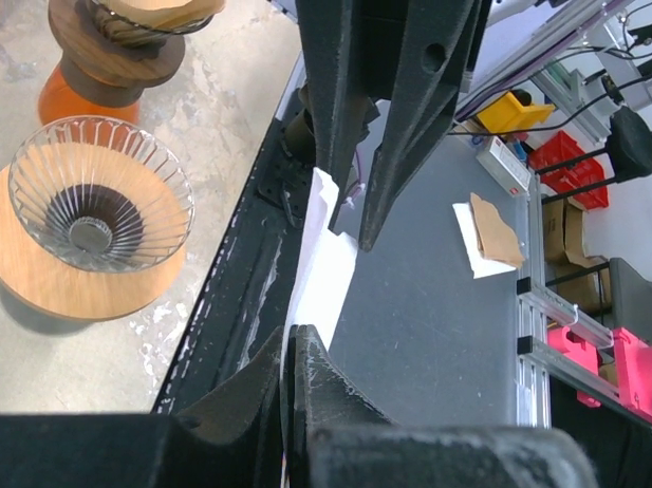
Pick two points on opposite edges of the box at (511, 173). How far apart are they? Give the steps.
Real size ≈ 12.9 cm
Edge pixels: (483, 143), (528, 192)
Size in pixels = √((528 − 483)² + (192 − 143)²) = 67 px
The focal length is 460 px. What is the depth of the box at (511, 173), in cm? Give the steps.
Depth = focal length × real size ÷ size in pixels = 460 × 12.9 ÷ 67 = 88.6 cm
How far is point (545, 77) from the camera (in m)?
1.16
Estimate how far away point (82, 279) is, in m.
0.27
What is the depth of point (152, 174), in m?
0.29
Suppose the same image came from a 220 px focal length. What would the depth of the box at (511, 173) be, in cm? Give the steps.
Depth = focal length × real size ÷ size in pixels = 220 × 12.9 ÷ 67 = 42.4 cm
